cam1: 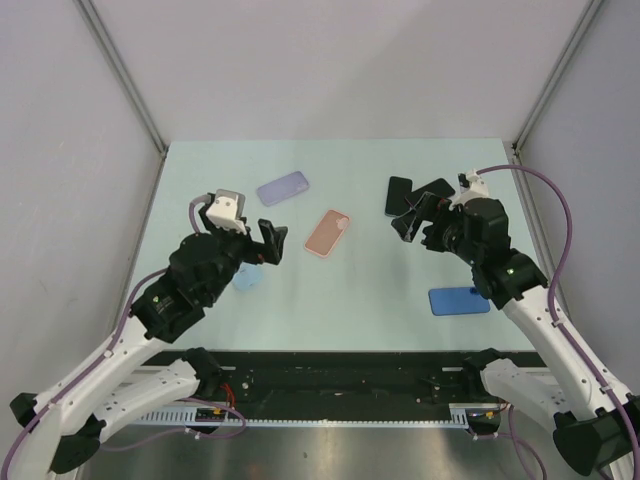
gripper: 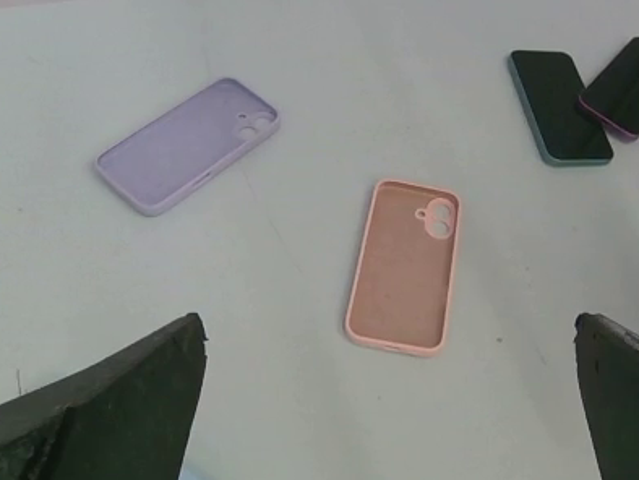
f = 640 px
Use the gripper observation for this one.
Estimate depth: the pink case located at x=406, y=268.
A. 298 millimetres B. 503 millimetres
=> B
